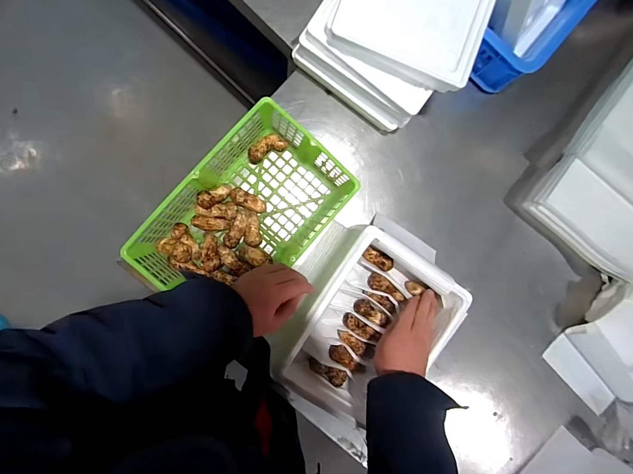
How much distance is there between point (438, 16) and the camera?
1.743 feet

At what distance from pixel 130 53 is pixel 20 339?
4.823 feet

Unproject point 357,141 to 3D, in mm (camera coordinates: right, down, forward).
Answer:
(84, -193, 657)

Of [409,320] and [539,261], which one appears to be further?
[539,261]

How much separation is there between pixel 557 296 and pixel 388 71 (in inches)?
23.11

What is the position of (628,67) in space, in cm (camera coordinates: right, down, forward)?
(68.8, -37.6, 71.7)

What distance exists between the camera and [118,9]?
1365mm

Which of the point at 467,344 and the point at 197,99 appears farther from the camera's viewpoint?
the point at 197,99

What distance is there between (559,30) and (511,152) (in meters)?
0.23

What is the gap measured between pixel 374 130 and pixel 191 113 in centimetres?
113.0

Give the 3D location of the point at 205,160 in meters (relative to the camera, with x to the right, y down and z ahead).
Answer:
(-0.178, -0.122, 0.519)

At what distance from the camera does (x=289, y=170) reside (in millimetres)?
629

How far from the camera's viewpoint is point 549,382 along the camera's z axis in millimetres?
712

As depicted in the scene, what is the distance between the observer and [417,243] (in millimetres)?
665

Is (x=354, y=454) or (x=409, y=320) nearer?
(x=409, y=320)

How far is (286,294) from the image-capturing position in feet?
1.46

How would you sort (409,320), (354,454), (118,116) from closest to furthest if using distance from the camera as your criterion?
(409,320)
(354,454)
(118,116)

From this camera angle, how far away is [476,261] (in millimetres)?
695

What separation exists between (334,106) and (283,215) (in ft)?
0.78

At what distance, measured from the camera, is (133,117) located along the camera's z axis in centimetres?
143.7

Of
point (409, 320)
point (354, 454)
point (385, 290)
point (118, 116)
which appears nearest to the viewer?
point (409, 320)

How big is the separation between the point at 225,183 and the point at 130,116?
113.3 cm

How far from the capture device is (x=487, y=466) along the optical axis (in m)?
0.72
